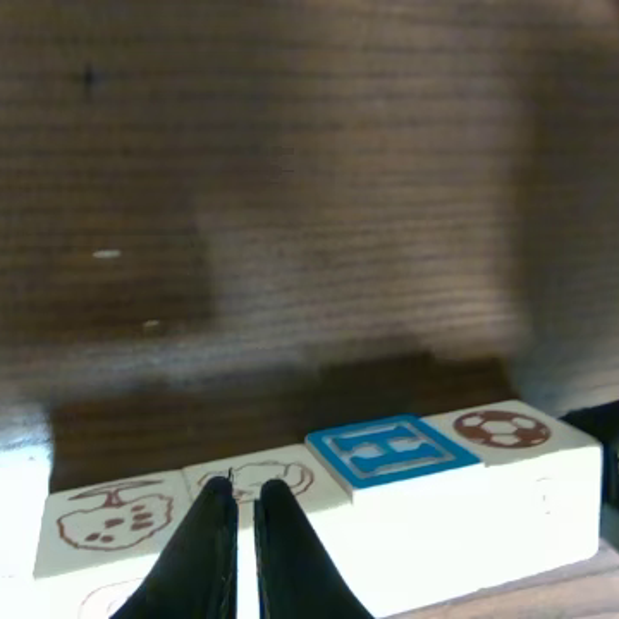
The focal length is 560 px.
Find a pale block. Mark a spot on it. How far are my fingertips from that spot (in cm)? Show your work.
Where the fingertips would meet: pixel (241, 508), depth ~ 9.5 cm
Pale block: pixel (542, 458), depth ~ 11.9 cm
Ahead = object depth - fingertip depth = 11.9 - 9.5 = 2.4 cm
Right of the fingertips ~ 6.4 cm
Down from the fingertips ~ -0.2 cm
Straight-line distance = sqrt(ahead**2 + right**2 + down**2) = sqrt(2.4**2 + 6.4**2 + (-0.2)**2) = 6.8 cm
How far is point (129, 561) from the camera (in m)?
0.100
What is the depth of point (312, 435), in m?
0.136
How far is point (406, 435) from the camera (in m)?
0.131
